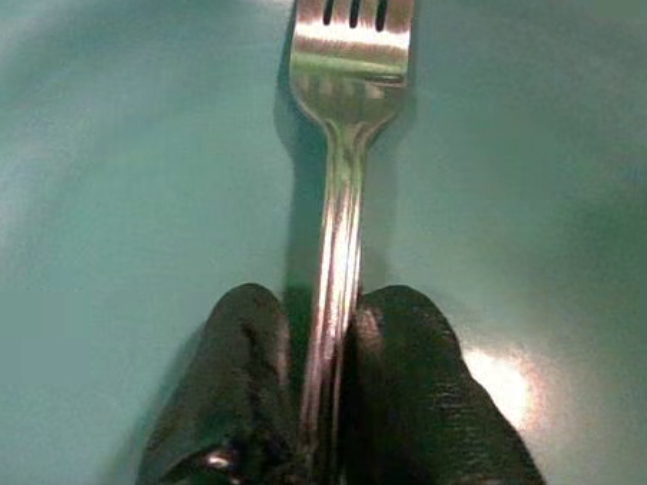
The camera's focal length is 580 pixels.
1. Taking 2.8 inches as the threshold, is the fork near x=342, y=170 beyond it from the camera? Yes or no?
yes
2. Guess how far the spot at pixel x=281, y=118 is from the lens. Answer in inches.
4.5 inches
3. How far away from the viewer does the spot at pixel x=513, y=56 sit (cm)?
11.6 centimetres
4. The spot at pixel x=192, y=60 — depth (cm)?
11.5 centimetres
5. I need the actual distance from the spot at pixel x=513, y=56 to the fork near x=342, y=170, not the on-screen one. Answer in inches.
1.6 inches
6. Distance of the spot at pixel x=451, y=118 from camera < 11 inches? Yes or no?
yes
